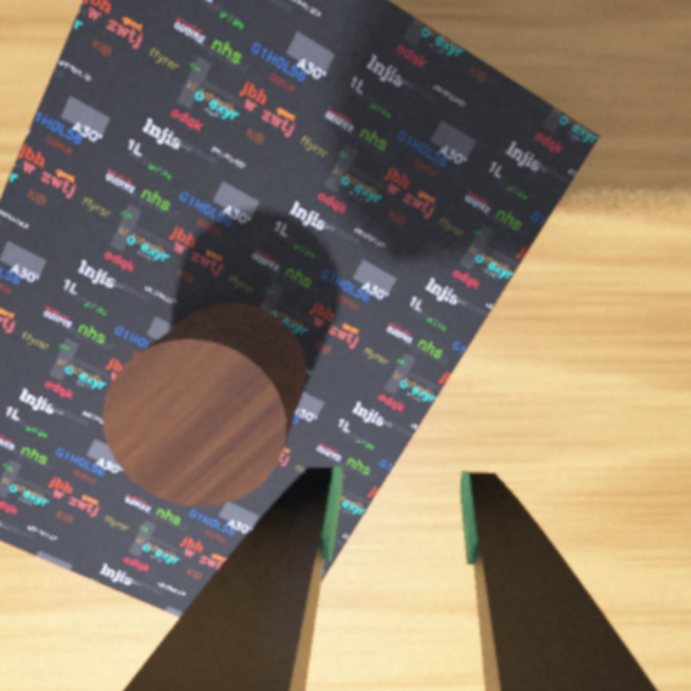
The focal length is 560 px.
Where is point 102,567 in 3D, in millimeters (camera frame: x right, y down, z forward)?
(-91, 83, 231)

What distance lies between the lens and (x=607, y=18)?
18.0cm

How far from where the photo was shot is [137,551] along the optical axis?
0.228 metres

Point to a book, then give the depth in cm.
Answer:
[216, 191], 18.5 cm

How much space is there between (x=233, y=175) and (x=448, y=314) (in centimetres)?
8.5

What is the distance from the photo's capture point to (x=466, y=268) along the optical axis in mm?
187

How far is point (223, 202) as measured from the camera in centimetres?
18.6

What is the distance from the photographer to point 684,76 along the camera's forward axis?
0.183m

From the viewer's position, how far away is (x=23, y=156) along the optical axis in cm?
18.6

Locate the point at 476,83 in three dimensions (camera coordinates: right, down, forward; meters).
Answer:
(0.042, -0.084, 0.169)

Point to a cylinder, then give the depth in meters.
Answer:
(207, 404), 0.160 meters

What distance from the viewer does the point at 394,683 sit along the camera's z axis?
0.886 ft

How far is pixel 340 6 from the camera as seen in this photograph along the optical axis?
16.5 cm
